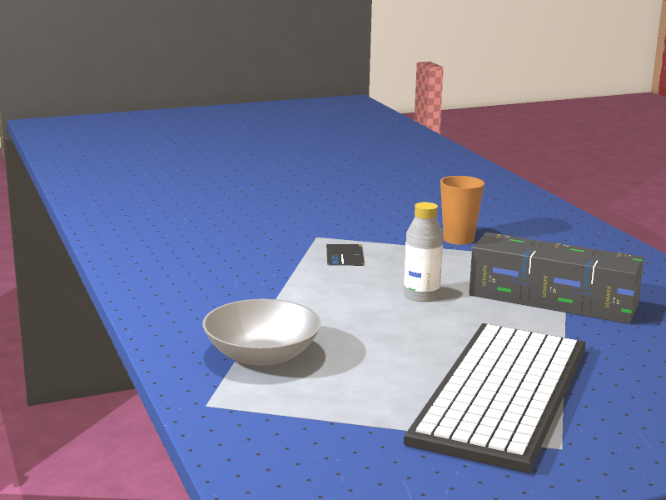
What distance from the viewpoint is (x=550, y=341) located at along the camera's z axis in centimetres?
132.3

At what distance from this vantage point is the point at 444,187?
1.655 m

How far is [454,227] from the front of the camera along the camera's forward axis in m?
1.669

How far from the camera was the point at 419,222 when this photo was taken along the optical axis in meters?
1.443

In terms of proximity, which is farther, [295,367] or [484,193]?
[484,193]

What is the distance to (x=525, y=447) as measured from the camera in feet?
3.584

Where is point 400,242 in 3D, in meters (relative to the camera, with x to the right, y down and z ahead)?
(0.103, -0.011, 1.683)

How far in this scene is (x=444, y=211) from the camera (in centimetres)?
167.4

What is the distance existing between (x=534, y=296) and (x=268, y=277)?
368 millimetres

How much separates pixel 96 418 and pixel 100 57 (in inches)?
32.31

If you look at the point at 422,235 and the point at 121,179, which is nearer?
the point at 422,235

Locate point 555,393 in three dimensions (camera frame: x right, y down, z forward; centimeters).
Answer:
(24.4, 15.8, 120.5)

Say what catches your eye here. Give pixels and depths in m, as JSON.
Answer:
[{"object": "box", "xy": [556, 277], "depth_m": 1.434}, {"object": "card", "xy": [345, 255], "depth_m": 1.625}]

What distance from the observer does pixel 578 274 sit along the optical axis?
1421mm

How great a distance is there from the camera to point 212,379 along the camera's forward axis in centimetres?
125.2

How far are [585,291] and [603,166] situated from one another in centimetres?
327.0

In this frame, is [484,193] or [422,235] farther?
[484,193]

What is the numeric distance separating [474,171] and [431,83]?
157.5 centimetres
